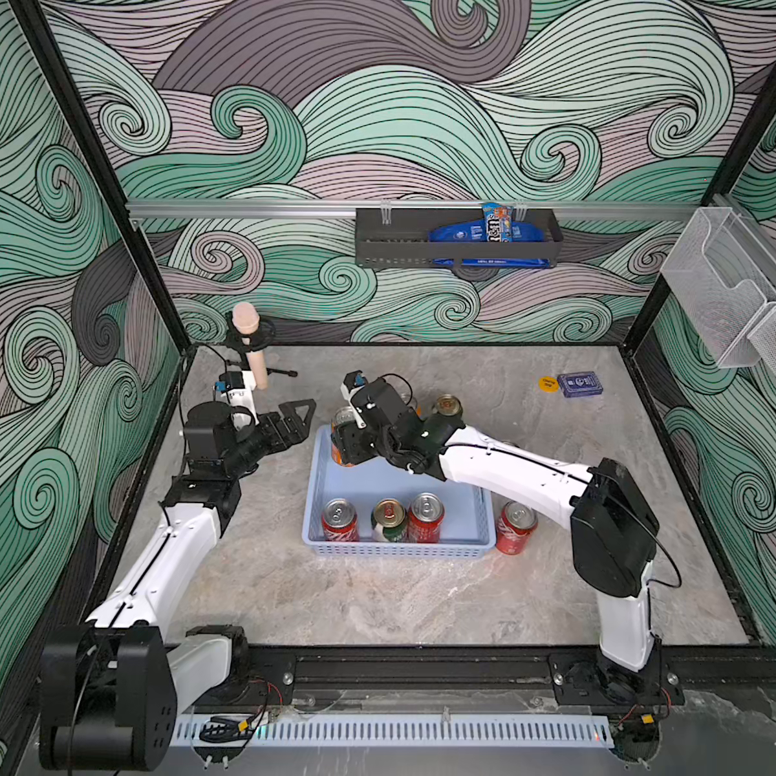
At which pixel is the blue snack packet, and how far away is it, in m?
(497, 223), 0.919 m
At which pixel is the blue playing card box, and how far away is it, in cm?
(584, 383), 113.3 cm
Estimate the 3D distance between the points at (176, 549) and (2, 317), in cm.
46.8
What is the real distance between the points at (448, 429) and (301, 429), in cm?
24.0
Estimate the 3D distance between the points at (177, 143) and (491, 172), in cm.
60.5
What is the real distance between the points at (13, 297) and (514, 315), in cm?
102.7
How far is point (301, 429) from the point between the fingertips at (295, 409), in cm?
10.1
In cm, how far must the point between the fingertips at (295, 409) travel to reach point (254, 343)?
18.7
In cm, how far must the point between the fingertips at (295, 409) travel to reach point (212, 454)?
22.1
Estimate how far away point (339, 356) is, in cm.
121.6
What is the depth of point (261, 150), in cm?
90.1
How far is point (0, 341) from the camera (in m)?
0.68
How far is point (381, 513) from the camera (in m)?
0.81
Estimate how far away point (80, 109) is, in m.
0.82
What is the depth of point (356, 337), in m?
1.26
